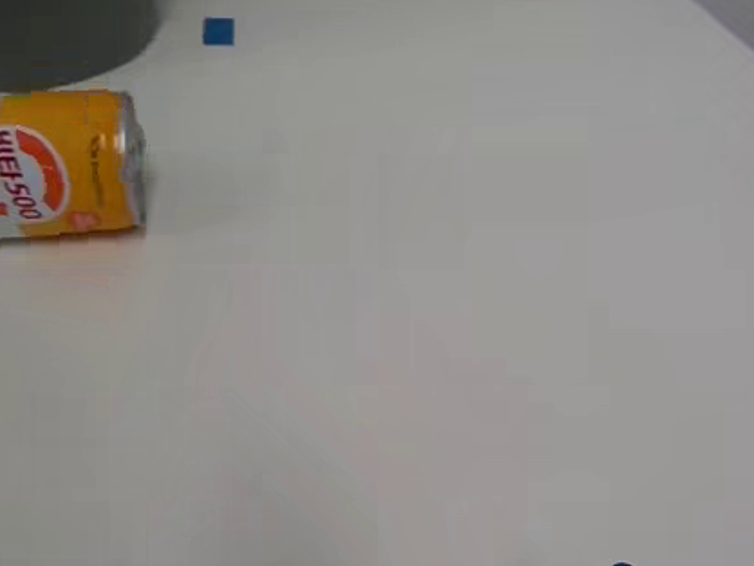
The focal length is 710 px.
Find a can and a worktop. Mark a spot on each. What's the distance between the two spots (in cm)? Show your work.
Can: at (29, 187), depth ≈ 25.9 cm
Worktop: at (456, 349), depth ≈ 25.9 cm
Gap across the image ≈ 16.8 cm
Depth gap = 25.9 - 25.9 = 0.0 cm
Distance = sqrt(gap across the image^2 + depth gap^2) = sqrt(16.8^2 + 0.0^2) = 16.8 cm
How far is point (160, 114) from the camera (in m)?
0.360
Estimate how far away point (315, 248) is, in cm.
29.4
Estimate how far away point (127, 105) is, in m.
0.270
